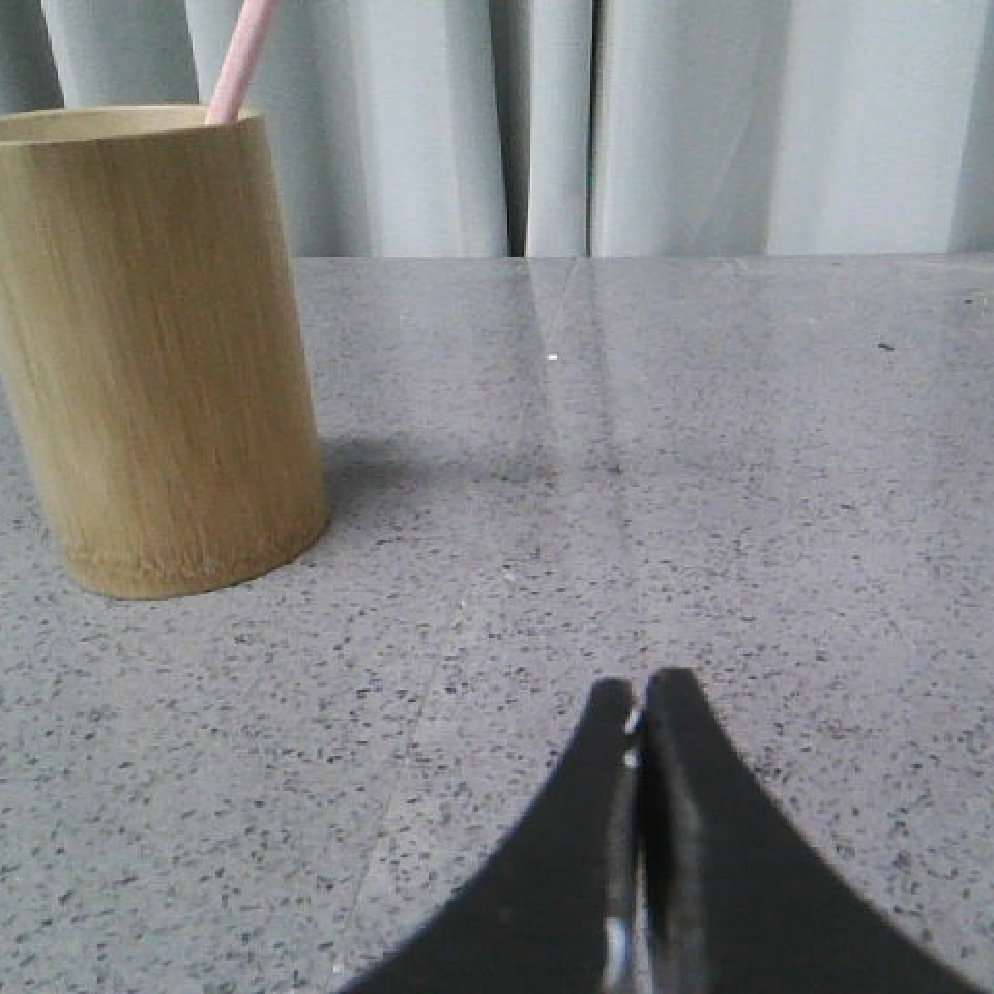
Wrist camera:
How much up or down, in tool terms, separates the jaws' aim from the holder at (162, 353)? Report lengths in centimetres. Answer in JSON. Count down as positive.
Answer:
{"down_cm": -0.6}
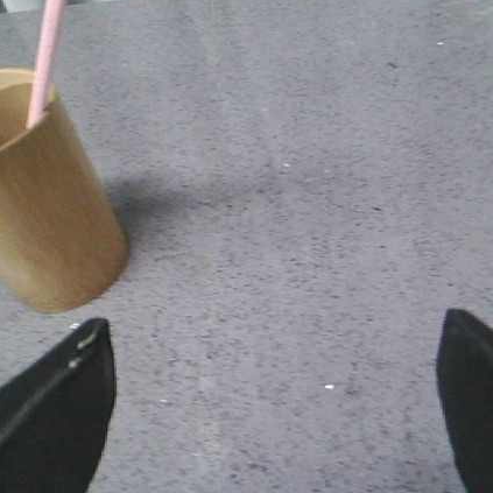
How much up or down, in tool terms, separates the jaws' aim from the chopstick at (51, 28)? Report lengths in centimetres. Answer in JSON. Positive means down.
Answer:
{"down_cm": -5.2}
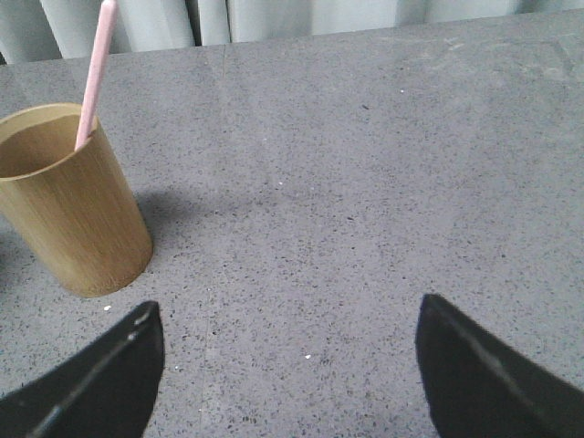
How much up or down, in tool terms, separates the jaws' aim from the chopstick at (94, 68)? Report lengths in centimetres. Answer in JSON. Positive means down.
Answer:
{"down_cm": -5.5}
